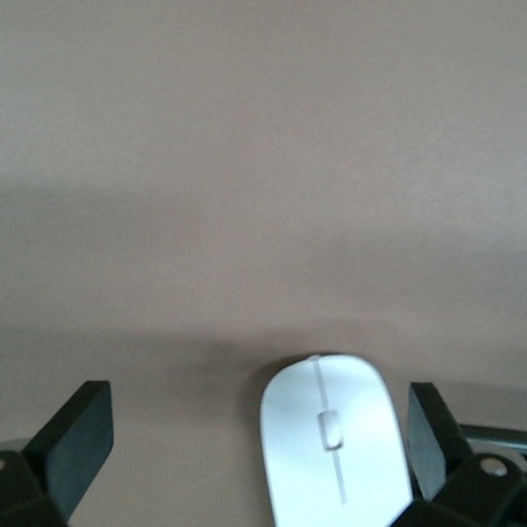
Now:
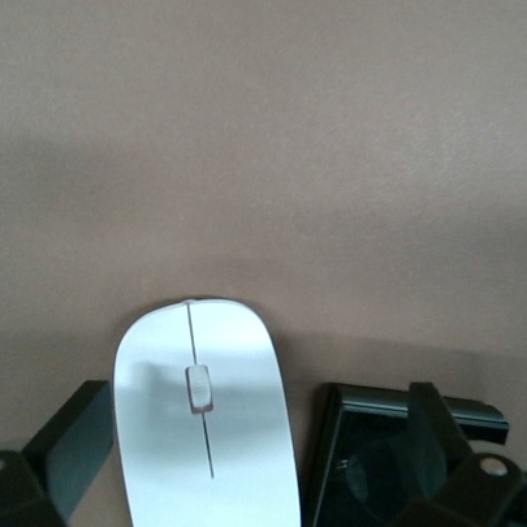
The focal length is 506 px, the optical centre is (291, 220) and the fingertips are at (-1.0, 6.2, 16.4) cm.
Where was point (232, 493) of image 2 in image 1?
[360, 518]
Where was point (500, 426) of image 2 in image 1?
out of view
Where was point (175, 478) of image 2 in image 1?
[313, 505]
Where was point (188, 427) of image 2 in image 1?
[322, 463]
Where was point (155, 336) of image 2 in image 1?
[292, 387]
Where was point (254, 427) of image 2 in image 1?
[376, 463]
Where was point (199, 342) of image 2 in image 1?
[329, 391]
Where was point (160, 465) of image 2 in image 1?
[302, 495]
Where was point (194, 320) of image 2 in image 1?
[323, 373]
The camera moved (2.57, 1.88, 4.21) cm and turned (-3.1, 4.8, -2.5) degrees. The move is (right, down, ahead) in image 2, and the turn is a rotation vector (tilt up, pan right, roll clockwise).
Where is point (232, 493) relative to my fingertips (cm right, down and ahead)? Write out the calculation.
Same point in image 1: (360, 518)
Lens distortion: small
Corrected for the turn = (360, 518) rotated by (3.1, -4.8, 2.5) degrees = (304, 482)
Parallax in x = 304 - 232 = 72 px
Pixels from centre = 304 - 291 = 13 px
Depth = (focal length * move right - pixels from centre * move ahead) / parallax = (506 * 2.57 - 13 * 4.21) / 72 = (1300.42 - 54.73) / 72 = 1245.69 / 72 = 17.3 cm
Right of the camera = (x - centre x) * depth / focal length = (232 - 291) * 17.3 / 506 = -2.0 cm
Down from the camera = (y - centre y) * depth / focal length = (493 - 220) * 17.3 / 506 = 9.3 cm
From the fingertips = (right, down, depth) - fingertips = (-2.0, 9.3, 17.3) - (-1.0, 6.2, 16.4) = (-1.0, 3.1, 0.9) cm
If I closed now, would that point be between the fingertips? no
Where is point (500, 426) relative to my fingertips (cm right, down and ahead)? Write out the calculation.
Same point in image 1: out of view, so can't triangulate
Depth by eye: about 19.6 cm
Right of the camera: about 8.2 cm
Down from the camera: about 8.1 cm
From the fingertips = (right, down, depth) - fingertips = (8.2, 8.1, 19.6) - (-1.0, 6.2, 16.4) = (9.2, 1.9, 3.2) cm
If I closed now, would that point be between the fingertips? no
